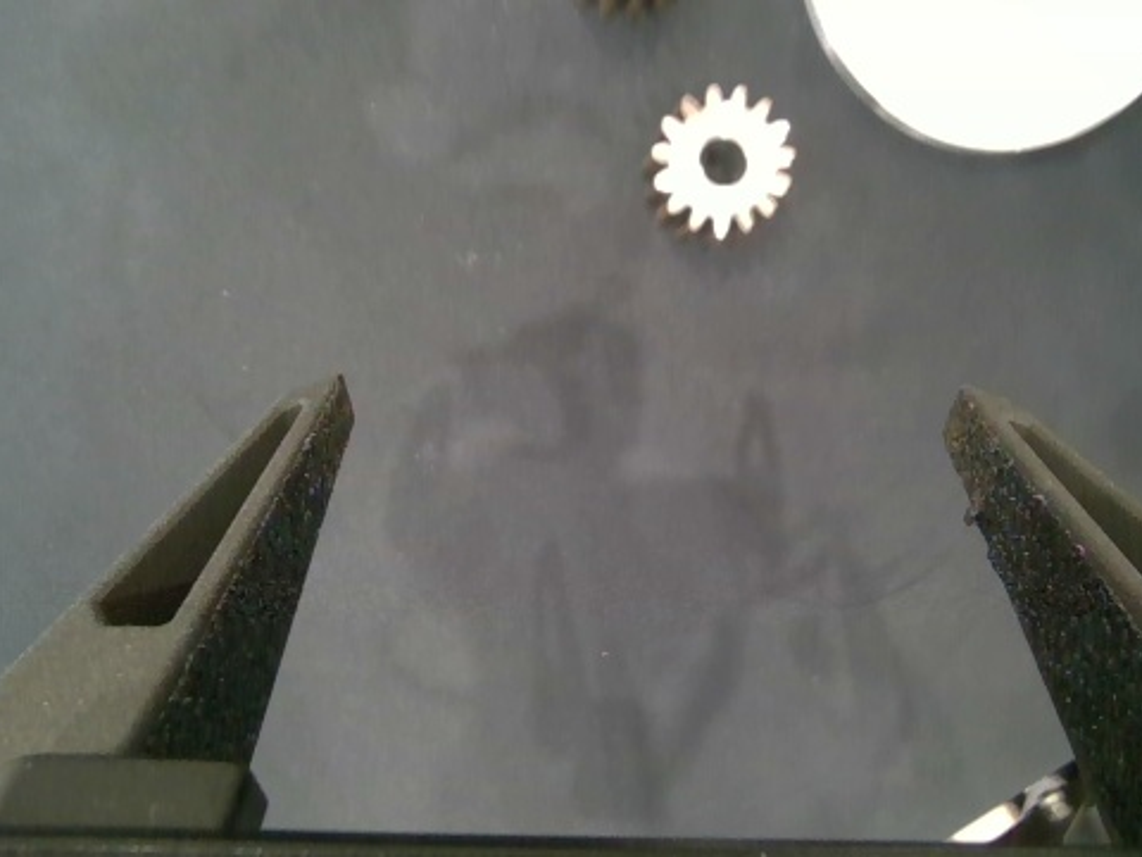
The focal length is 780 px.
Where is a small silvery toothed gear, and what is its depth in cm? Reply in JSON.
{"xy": [719, 158], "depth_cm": 23.9}
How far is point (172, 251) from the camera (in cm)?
24.4
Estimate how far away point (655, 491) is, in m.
0.268
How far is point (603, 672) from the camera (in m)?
0.274
